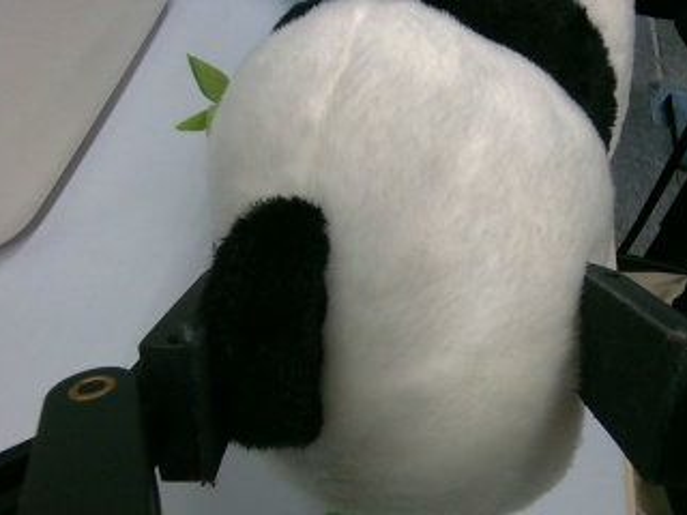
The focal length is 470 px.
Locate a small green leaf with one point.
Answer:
(211,82)

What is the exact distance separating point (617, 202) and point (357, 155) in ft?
4.07

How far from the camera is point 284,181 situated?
0.243 ft

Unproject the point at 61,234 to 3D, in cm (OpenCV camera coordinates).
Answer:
(-13.5, -1.1, 22.7)

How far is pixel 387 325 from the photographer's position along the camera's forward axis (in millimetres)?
70

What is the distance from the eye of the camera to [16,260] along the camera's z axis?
22.0 centimetres

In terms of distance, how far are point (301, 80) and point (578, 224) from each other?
0.05 metres

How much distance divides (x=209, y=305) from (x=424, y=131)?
43 millimetres

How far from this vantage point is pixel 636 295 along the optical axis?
0.07 m

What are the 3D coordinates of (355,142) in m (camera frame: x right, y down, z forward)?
(0.002, -0.017, 0.070)

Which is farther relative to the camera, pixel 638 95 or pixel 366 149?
pixel 638 95

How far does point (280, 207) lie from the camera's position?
0.235 feet

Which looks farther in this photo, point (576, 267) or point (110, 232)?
point (110, 232)

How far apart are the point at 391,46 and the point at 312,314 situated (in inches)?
1.74

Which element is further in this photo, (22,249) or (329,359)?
(22,249)

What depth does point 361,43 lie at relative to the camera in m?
0.07

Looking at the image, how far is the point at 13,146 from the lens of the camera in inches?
8.01

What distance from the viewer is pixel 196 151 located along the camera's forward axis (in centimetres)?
25.7
